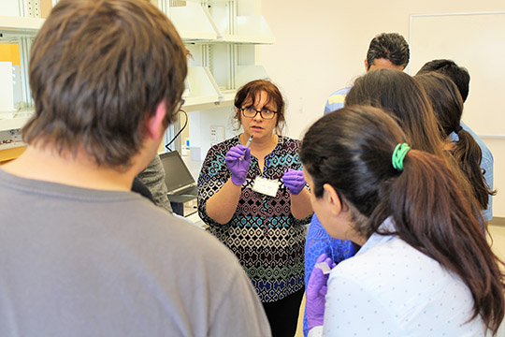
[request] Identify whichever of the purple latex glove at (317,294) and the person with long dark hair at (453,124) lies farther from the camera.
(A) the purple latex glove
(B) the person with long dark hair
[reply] B
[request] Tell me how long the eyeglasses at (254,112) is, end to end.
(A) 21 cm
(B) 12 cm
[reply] B
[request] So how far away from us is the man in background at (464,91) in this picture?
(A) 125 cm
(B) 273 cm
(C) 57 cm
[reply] B
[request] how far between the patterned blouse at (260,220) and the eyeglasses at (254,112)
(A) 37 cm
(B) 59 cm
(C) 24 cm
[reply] A
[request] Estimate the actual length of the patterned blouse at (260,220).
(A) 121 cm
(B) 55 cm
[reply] B
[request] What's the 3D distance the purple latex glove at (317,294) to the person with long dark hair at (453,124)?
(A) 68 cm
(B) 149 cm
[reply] A
